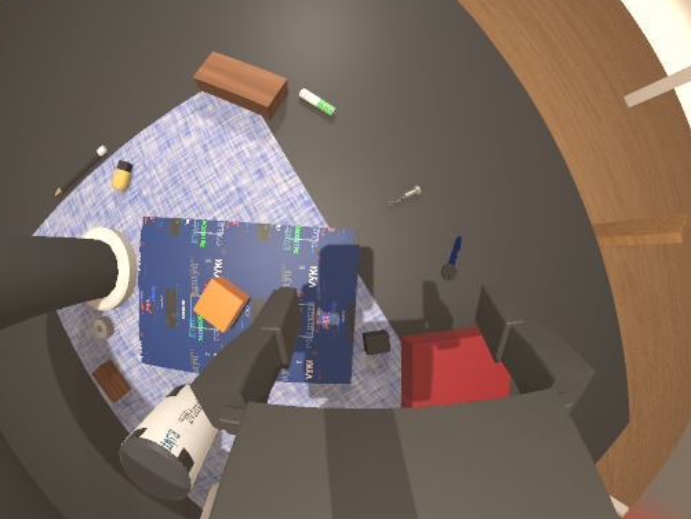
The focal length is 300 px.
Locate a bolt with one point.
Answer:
[406, 195]

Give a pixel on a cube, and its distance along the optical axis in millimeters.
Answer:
[221, 302], 236 millimeters

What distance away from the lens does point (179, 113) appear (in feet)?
0.909

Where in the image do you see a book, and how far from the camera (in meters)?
(255, 272), 0.272 meters

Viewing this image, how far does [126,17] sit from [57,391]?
0.545 meters

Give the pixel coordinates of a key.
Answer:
[451, 264]

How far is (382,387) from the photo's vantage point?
1.014 ft

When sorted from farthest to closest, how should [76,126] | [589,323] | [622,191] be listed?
[622,191] → [589,323] → [76,126]

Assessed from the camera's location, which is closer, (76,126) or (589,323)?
(76,126)

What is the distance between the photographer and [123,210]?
0.270 m

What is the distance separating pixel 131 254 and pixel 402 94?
353mm

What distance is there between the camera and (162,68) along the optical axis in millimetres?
273

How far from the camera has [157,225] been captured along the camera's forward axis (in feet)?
0.847

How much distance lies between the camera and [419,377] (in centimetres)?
27.4

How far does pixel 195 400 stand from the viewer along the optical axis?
0.251 meters

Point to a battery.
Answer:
[317, 102]

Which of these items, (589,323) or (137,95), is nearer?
(137,95)

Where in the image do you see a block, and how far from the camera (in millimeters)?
(377, 341), 286 millimeters

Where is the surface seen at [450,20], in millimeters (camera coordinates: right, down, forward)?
(149, -350, 322)

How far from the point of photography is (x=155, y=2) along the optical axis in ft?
0.868

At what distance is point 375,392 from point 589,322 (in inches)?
13.97

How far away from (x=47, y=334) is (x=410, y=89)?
57.1cm

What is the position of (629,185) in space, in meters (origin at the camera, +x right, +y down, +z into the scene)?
(1.813, -0.457, 1.265)
